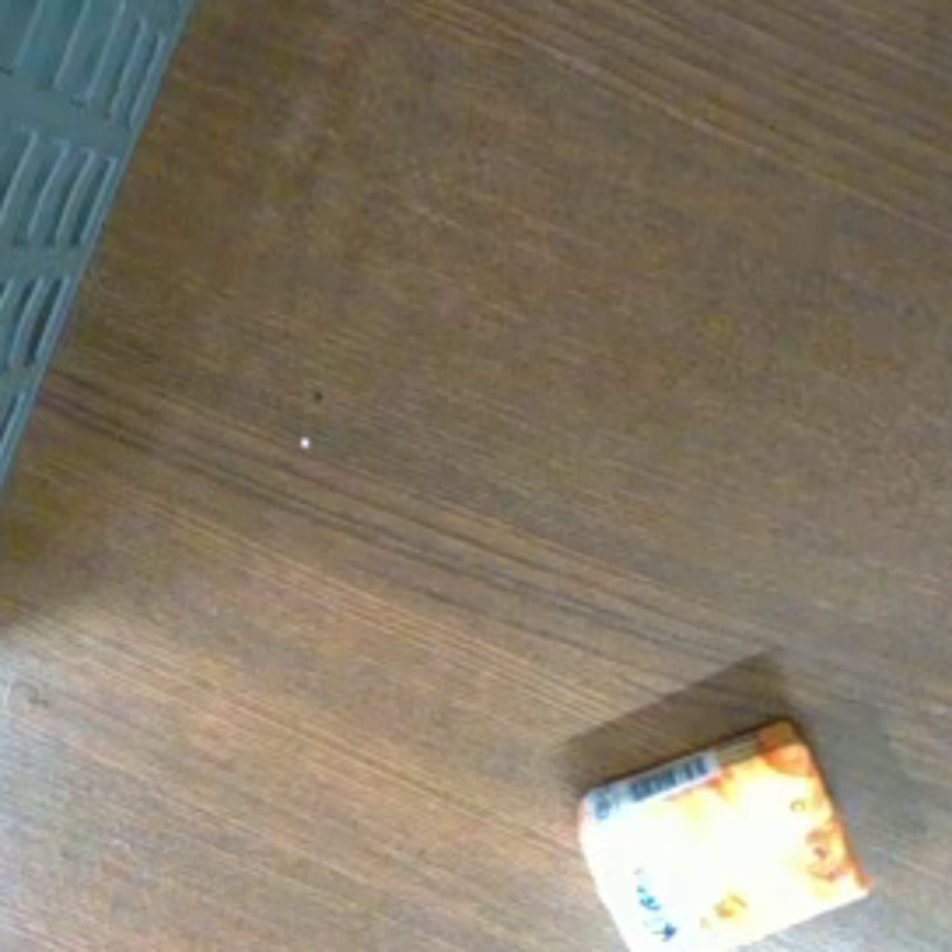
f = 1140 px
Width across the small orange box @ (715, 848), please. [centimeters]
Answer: Around 7.8cm
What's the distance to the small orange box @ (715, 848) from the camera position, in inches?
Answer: Around 13.8in
